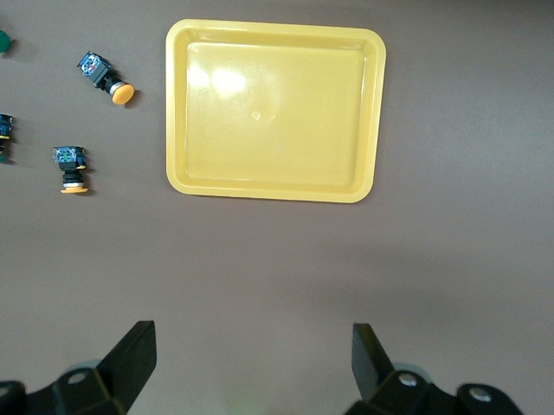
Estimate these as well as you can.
Which side should I shove the yellow button at (124, 92) from, left or right, so it slides out of the frame across the closer side edge?
1. right
2. left
1.
If the goal is to get the yellow button at (124, 92) nearer the photo's vertical midline, should I tap its right or left side?
1. right
2. left
2.
